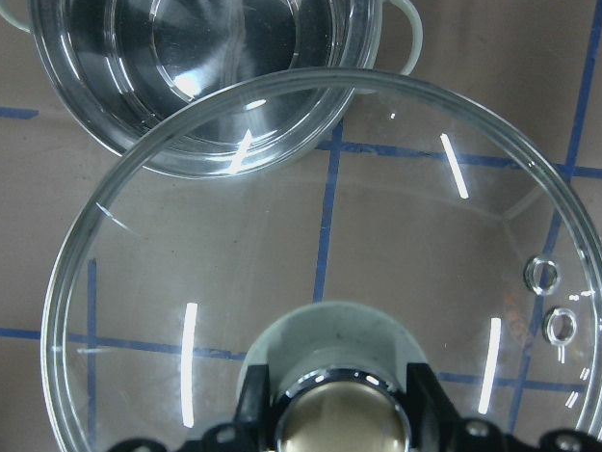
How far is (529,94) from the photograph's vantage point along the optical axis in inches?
17.28

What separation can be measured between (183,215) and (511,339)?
377 millimetres

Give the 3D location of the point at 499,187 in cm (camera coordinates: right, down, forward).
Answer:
(19.9, -3.9, 44.8)

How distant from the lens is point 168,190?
460 mm

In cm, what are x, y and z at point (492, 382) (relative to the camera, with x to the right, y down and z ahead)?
(21.3, 17.4, 49.5)

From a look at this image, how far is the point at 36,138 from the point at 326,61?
1.002 feet

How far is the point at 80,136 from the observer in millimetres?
458

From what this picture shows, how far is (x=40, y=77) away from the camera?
0.449 metres

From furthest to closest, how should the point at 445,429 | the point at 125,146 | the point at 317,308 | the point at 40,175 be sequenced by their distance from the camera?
the point at 40,175 → the point at 125,146 → the point at 317,308 → the point at 445,429

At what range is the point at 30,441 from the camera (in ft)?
1.712

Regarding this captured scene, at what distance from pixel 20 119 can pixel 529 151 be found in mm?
472

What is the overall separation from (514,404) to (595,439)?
17.98 inches

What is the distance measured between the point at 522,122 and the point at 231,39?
293 mm

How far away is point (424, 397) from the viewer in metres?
0.133

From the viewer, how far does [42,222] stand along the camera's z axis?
1.560 ft

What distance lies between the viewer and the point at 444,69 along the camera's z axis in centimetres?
43.7

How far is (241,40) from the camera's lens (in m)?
0.405

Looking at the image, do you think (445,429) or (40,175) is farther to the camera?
(40,175)

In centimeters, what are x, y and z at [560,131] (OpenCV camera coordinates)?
(25.9, -9.4, 44.5)

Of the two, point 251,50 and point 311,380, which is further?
point 251,50

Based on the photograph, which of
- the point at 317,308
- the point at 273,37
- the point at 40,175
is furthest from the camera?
the point at 40,175

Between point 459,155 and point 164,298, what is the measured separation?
33.7 cm

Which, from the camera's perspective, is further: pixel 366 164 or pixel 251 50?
pixel 366 164
